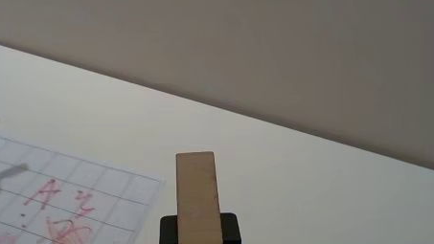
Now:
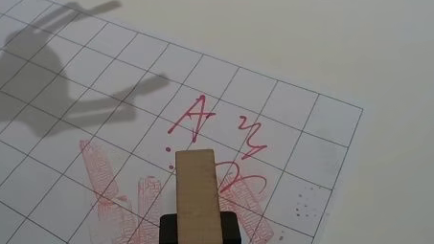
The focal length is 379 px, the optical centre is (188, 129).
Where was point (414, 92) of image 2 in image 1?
hidden
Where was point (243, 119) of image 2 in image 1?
[80, 192]
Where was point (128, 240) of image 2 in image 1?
out of view
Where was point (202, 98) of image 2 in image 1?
[52, 181]
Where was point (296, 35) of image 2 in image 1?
[122, 139]
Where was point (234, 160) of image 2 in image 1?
[70, 219]
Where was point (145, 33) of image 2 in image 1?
[15, 141]
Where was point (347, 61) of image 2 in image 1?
[153, 154]
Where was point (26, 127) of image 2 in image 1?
out of view
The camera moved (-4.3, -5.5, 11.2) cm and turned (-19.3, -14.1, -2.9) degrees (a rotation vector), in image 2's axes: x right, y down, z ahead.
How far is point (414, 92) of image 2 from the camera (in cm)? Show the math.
Same point in image 1: hidden, so can't triangulate
Depth by eye ≈ 22.2 cm
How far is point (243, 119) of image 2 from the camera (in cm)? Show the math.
Same point in image 1: (80, 192)
Lens distortion: small
With the camera's turn undone = (80, 192) rotated by (19.3, 14.1, 2.9) degrees = (177, 60)
Parallax in x = 177 - 243 = -66 px
Pixels from centre = 177 - 188 = -11 px
Depth = (focal length * move right - pixels from centre * move ahead) / parallax = (379 * (-4.3) - (-11) * 11.2) / (-66) = (-1629.7 - (-123.2)) / (-66) = -1506.5 / (-66) = 22.8 cm
